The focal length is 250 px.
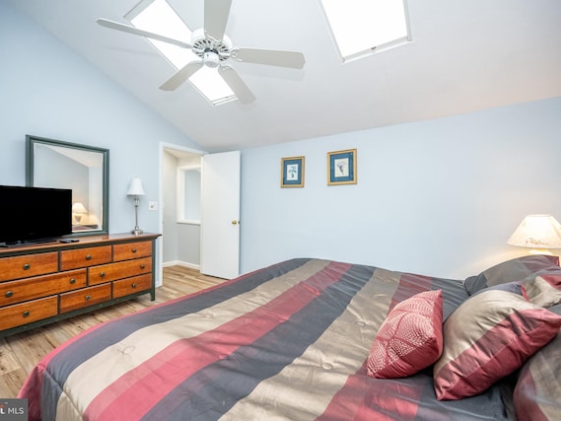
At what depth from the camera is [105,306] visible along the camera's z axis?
2.59 m

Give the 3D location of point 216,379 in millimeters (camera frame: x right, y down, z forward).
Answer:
(-202, 528, 771)

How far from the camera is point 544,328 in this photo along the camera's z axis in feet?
2.22

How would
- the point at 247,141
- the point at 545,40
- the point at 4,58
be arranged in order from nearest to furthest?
1. the point at 545,40
2. the point at 4,58
3. the point at 247,141

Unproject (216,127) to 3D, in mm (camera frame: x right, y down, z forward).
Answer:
(-913, -1173, 3489)

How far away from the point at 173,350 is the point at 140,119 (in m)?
3.32

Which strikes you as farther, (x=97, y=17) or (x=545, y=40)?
(x=97, y=17)

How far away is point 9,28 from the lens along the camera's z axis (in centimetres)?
229

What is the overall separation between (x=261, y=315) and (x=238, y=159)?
2.92 meters

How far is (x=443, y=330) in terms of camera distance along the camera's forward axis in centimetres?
91

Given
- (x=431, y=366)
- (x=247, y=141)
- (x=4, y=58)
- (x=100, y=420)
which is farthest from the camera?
(x=247, y=141)

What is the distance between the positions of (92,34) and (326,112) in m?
2.54

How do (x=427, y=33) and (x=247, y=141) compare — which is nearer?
(x=427, y=33)

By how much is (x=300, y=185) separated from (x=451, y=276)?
195 cm

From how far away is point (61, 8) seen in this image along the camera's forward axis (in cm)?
227

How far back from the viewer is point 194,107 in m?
3.19

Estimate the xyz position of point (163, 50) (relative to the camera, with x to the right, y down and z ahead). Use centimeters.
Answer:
(-121, -165, 253)

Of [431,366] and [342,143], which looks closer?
[431,366]

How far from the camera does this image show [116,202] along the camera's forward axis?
10.1ft

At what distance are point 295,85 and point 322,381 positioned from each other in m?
2.52

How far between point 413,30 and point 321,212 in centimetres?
200

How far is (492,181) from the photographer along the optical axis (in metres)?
2.34

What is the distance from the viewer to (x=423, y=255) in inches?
104
